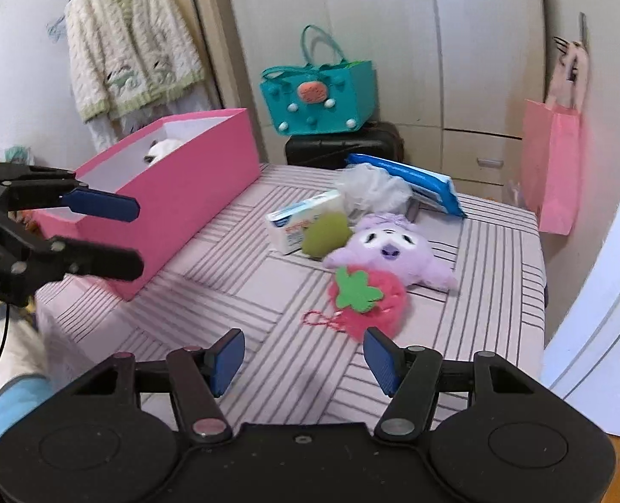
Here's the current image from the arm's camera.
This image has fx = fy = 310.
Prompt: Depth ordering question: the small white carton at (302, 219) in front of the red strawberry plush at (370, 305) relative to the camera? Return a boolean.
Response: False

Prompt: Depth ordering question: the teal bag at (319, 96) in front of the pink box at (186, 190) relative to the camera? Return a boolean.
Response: False

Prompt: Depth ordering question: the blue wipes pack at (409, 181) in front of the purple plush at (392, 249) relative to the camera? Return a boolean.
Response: False

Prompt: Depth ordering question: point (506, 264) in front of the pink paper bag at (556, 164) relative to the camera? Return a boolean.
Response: True

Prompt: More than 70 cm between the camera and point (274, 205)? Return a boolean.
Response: False

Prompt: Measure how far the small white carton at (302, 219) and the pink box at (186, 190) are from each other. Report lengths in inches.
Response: 5.9 in

